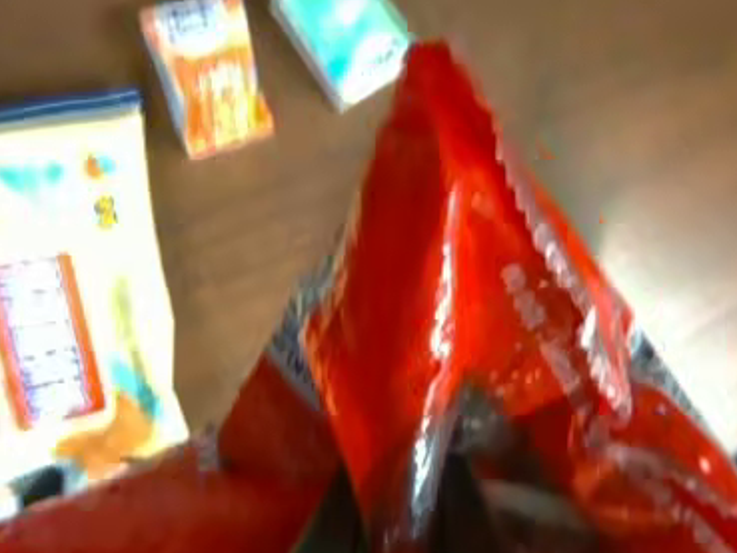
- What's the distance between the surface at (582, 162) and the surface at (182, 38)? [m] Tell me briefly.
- As the crow flies, the surface at (582, 162) to the surface at (182, 38) is 0.291 m.
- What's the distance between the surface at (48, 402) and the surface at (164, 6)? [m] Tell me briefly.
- As the crow flies, the surface at (48, 402) to the surface at (164, 6) is 0.215 m.
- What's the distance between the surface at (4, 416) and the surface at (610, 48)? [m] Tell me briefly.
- As the crow flies, the surface at (4, 416) to the surface at (610, 48) is 0.462 m.
